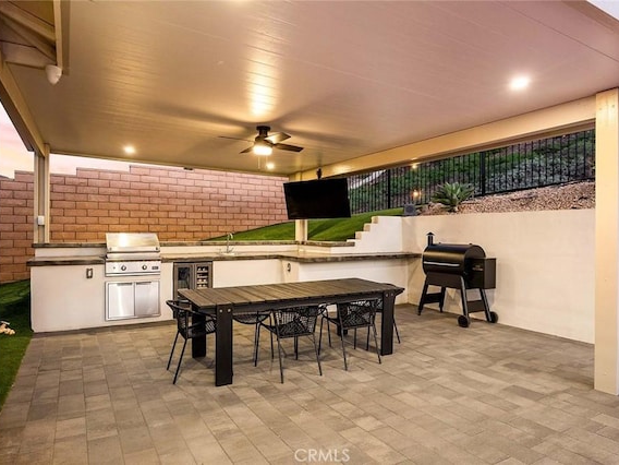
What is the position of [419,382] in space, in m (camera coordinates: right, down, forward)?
(0.98, 1.34, 3.57)

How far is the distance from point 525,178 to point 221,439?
750 centimetres

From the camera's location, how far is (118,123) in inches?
180

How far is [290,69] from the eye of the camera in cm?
304

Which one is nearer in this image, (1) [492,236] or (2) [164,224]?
(1) [492,236]

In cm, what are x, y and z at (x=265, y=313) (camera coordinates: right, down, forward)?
(-46, 84, 406)

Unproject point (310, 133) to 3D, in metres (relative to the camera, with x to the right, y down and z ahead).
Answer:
(0.00, -1.28, 5.11)

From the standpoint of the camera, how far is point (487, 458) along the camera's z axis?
2356 millimetres

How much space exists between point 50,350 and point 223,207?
5.03m

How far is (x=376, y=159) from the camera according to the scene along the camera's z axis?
6393mm

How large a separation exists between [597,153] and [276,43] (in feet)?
9.67

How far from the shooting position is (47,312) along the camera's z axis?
515 centimetres

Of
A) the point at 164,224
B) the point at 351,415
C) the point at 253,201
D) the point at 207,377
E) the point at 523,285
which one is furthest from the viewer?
the point at 253,201

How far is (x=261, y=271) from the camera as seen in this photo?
6.86 m

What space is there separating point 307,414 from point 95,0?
2.94 meters

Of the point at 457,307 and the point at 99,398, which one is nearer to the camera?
the point at 99,398

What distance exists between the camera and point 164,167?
27.1 feet

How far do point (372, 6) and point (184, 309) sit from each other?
2.74 metres

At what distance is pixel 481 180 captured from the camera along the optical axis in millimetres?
8304

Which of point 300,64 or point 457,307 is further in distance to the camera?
point 457,307

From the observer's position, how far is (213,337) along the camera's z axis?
5002 mm

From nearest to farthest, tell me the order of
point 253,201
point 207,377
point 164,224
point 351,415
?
point 351,415
point 207,377
point 164,224
point 253,201

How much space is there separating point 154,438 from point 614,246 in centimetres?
389
